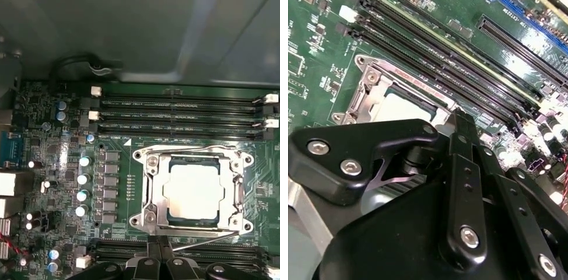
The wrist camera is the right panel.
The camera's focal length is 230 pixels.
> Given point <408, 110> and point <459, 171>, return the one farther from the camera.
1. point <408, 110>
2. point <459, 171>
1
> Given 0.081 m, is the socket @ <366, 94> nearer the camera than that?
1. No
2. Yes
1
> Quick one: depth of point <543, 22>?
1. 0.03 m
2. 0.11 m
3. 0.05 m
2
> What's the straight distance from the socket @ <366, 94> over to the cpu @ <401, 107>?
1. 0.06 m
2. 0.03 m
2
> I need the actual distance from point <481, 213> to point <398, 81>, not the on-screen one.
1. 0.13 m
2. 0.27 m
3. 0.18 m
1
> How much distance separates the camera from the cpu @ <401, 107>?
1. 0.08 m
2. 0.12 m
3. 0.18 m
3
